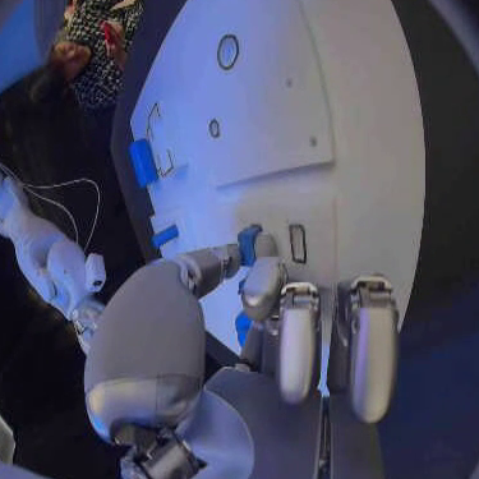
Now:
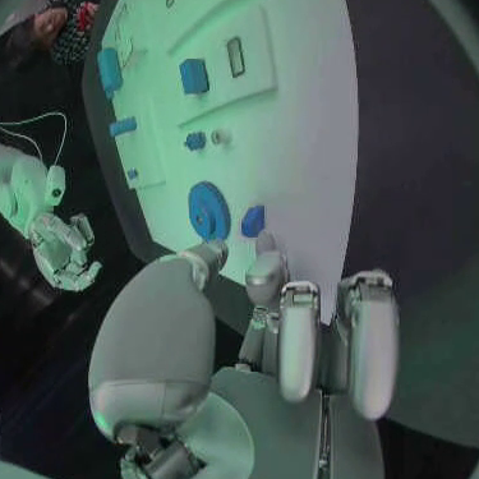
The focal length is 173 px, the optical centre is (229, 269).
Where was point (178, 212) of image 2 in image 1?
[221, 315]
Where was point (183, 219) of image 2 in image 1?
[226, 322]
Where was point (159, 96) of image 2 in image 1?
[203, 220]
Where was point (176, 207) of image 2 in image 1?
[220, 311]
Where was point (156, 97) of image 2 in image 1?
[200, 220]
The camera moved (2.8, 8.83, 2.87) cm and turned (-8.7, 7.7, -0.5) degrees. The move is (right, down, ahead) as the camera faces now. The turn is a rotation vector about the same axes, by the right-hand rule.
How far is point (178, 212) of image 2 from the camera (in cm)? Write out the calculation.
Same point in image 1: (221, 315)
Lens distortion: too large to triangulate
Estimated depth ~ 25.7 cm
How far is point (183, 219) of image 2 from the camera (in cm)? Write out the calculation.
Same point in image 1: (226, 322)
Lens distortion: too large to triangulate
Estimated depth ~ 25.6 cm
